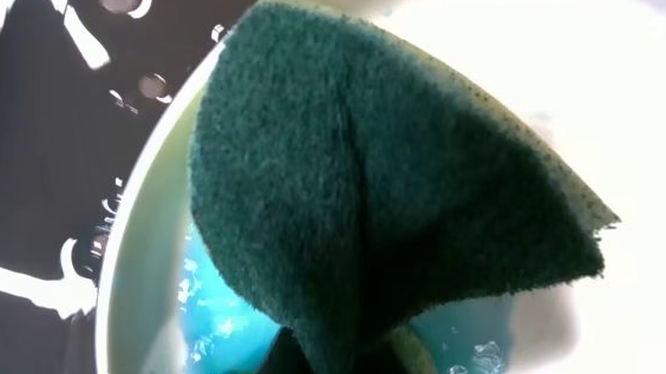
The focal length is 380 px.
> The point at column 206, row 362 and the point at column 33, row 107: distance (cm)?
About 7.2 centimetres.
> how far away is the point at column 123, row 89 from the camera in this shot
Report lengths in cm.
About 8.4 centimetres.
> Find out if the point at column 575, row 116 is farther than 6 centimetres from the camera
Yes.
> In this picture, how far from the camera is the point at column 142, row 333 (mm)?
About 93 millimetres.
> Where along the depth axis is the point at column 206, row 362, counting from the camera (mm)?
About 99 millimetres.
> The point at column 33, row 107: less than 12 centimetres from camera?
Yes.
